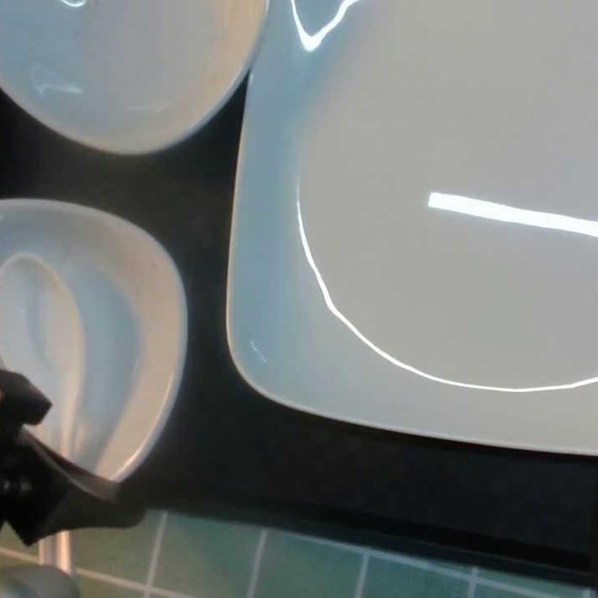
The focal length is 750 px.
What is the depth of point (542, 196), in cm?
33.8
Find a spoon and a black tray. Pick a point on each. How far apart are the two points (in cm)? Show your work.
Spoon: pixel (36, 323), depth ≈ 34.1 cm
Black tray: pixel (362, 473), depth ≈ 33.3 cm
Offset in the image plane ≈ 16.1 cm
Depth offset = 34.1 - 33.3 = 0.8 cm
Total distance = √(offset in the image plane² + depth offset²) = √(16.1² + 0.8²) = 16.1 cm
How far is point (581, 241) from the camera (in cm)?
33.4
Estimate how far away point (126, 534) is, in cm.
34.3
